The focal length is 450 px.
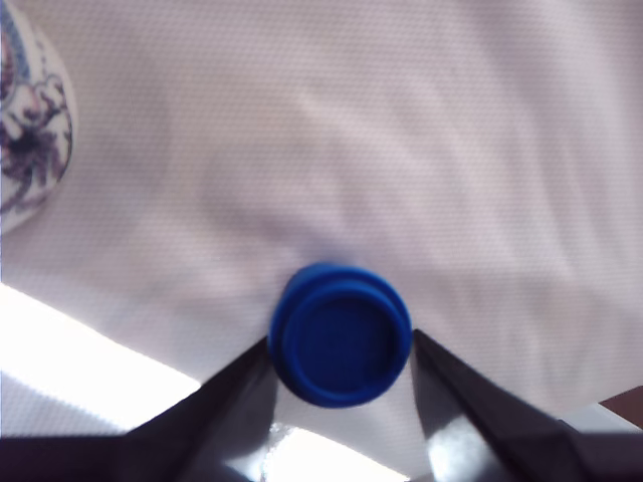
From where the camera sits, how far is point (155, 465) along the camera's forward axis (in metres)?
0.063

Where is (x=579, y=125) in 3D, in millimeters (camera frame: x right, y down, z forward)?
(90, -40, 161)

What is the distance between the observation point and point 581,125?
0.161 metres

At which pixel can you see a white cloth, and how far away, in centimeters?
(402, 151), 15.1 centimeters

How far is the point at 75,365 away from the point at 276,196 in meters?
0.082

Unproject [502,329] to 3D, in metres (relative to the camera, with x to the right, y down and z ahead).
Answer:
(0.066, 0.034, 0.170)

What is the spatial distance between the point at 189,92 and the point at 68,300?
7.2 centimetres

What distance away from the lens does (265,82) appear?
13.8 cm

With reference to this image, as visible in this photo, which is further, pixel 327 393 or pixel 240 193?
pixel 240 193

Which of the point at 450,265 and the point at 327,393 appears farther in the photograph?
the point at 450,265

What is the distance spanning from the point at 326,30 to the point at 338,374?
10.1 cm

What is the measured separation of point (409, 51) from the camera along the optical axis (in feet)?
0.477

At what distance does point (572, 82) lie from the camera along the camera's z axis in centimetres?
15.8

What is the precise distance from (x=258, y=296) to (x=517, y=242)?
94 mm

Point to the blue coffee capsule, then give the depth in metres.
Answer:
(342, 334), 0.116 metres

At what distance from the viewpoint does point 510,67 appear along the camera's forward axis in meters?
0.153

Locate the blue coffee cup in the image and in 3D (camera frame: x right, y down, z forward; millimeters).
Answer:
(25, 132), at (-62, -22, 95)

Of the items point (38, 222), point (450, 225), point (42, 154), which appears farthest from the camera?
point (450, 225)

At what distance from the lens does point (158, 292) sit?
0.469 ft

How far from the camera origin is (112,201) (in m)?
0.135
